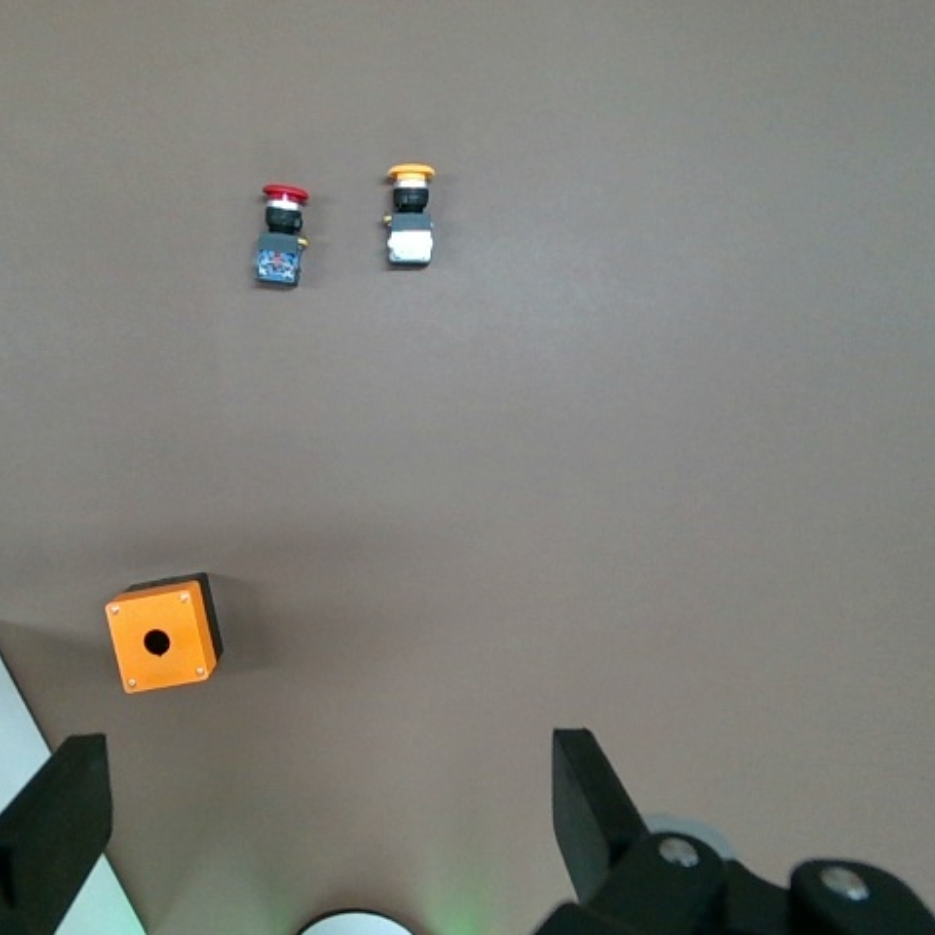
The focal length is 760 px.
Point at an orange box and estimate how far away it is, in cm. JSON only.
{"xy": [166, 634], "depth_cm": 61.8}
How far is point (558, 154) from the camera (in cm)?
63.3
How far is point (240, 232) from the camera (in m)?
0.642
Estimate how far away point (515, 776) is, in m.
0.702
